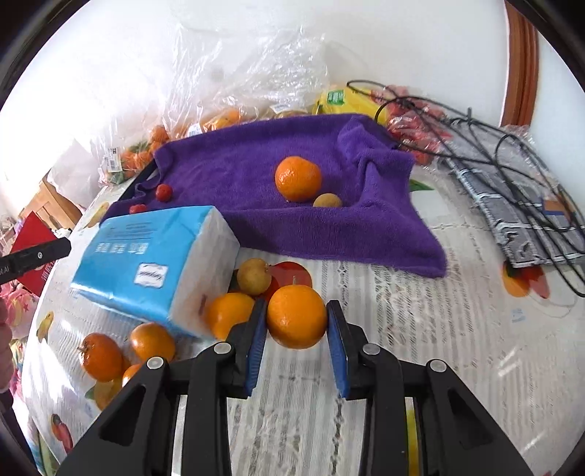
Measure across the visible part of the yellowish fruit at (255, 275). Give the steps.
Physical span ~ 2.4 cm
Edge pixels: (237, 283), (268, 271)
Span in pixels = sqrt((268 - 237)**2 + (283 - 271)**2) = 33 px
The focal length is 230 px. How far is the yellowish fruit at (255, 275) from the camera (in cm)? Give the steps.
Depth = focal length * physical span / span in pixels = 230 * 2.4 / 33 = 16.7 cm
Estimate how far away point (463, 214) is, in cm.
17.9
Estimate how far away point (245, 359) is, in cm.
7.3
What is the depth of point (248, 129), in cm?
30.7
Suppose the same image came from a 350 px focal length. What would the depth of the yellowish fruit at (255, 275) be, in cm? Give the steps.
Depth = focal length * physical span / span in pixels = 350 * 2.4 / 33 = 25.5 cm
